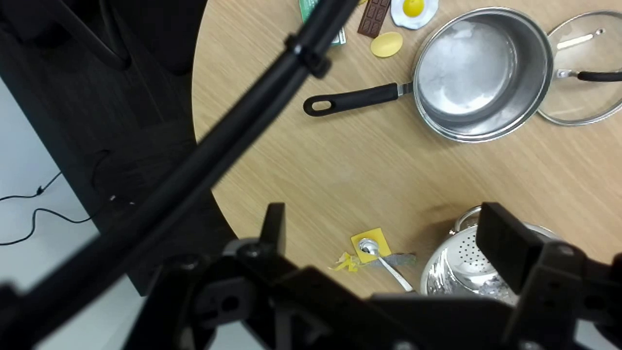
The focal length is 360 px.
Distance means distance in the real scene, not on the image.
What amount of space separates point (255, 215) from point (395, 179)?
0.914 ft

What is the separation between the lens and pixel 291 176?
661mm

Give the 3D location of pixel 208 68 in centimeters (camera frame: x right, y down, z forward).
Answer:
(-18.0, -18.2, 60.7)

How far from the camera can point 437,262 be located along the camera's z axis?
0.626 metres

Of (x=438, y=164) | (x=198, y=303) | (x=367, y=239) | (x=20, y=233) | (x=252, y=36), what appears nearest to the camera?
(x=198, y=303)

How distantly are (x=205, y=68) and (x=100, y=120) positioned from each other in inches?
41.73

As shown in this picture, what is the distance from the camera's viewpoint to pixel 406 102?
590 millimetres

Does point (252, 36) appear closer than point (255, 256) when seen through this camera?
No

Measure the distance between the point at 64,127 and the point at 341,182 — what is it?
1.352 metres

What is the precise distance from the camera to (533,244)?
0.126m

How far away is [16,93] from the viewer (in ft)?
4.656

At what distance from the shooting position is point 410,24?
54.1 centimetres

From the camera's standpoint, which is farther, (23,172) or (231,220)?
(23,172)

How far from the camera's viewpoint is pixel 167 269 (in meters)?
0.105

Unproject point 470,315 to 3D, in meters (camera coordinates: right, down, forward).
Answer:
(0.040, 0.035, 0.090)

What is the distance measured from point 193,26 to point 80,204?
1157 mm

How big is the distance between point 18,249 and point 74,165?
1.355ft

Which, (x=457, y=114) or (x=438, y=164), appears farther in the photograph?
(x=438, y=164)

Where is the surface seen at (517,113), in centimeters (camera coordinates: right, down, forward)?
(28.5, -8.7, 50.0)

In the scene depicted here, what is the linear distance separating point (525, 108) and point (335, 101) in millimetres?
263

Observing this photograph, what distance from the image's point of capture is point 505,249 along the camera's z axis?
138mm

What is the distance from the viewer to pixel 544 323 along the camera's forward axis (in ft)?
0.257

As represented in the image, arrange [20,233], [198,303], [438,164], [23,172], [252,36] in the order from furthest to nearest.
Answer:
[23,172], [20,233], [438,164], [252,36], [198,303]
